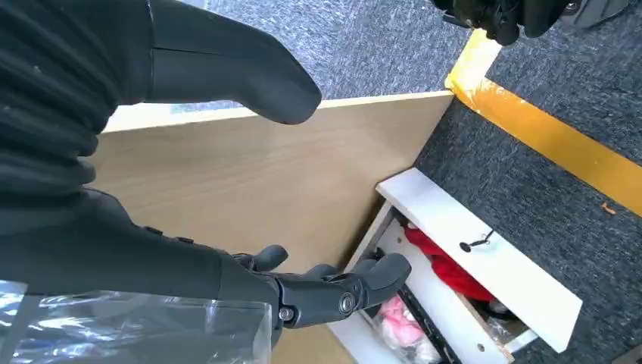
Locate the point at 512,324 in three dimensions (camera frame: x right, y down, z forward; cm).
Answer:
(31.1, 22.7, 52.8)

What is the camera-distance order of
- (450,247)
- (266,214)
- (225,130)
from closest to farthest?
(225,130) → (266,214) → (450,247)

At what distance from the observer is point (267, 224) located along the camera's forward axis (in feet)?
1.462

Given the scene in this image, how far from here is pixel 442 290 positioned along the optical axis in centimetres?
59.2

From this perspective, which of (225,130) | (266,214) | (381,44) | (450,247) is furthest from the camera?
(381,44)

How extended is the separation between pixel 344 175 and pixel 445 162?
251mm

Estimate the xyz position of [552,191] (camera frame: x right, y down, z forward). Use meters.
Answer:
(0.375, 0.011, 0.527)

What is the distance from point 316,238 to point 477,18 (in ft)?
1.424

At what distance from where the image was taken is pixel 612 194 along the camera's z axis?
47.7 centimetres

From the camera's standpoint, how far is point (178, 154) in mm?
274

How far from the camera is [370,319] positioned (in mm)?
683

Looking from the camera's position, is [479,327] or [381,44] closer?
[479,327]

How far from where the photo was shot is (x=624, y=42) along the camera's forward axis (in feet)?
1.415

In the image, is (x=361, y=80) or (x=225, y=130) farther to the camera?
(x=361, y=80)

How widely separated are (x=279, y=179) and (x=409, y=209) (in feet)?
0.930

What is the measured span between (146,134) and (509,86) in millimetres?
545

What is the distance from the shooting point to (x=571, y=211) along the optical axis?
51.5 centimetres

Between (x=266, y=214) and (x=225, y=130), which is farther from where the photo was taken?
(x=266, y=214)

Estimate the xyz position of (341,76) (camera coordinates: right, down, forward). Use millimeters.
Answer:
(47, -260, 787)

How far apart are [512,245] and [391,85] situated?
389mm

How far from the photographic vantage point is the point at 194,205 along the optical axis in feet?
1.076

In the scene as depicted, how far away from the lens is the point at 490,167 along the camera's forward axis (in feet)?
1.919

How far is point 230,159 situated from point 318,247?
0.347m
